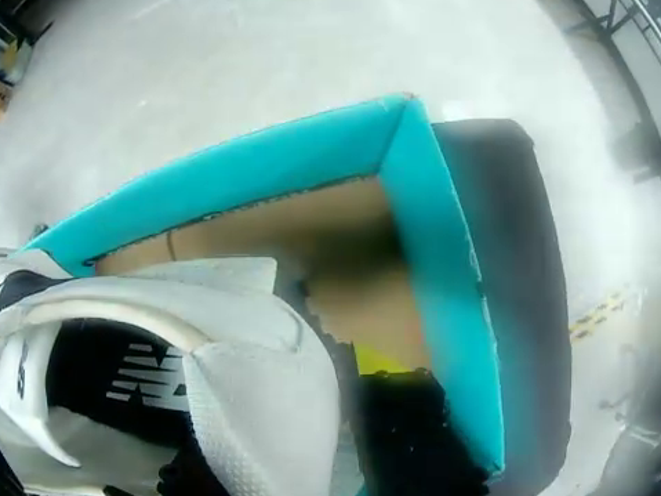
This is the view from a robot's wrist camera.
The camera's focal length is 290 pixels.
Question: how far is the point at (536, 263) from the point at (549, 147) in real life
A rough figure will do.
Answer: 17 centimeters

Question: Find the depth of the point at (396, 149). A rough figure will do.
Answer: 22 centimeters

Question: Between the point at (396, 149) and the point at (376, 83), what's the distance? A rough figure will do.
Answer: 16 centimeters

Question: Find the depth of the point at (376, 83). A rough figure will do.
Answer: 31 centimeters

